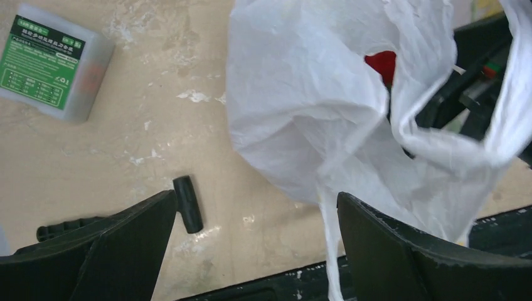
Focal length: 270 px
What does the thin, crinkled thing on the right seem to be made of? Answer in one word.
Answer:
Plastic
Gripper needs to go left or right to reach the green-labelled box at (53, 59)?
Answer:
Should be left.
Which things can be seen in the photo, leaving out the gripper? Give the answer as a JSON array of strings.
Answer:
["white bag", "green-labelled box", "short black cylinder", "long black object", "black items with red and green parts"]
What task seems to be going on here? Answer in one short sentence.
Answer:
Small items seem to be getting packed into a bag.
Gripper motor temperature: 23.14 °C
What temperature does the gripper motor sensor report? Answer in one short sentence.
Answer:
The gripper motor is at 23.14 °C.
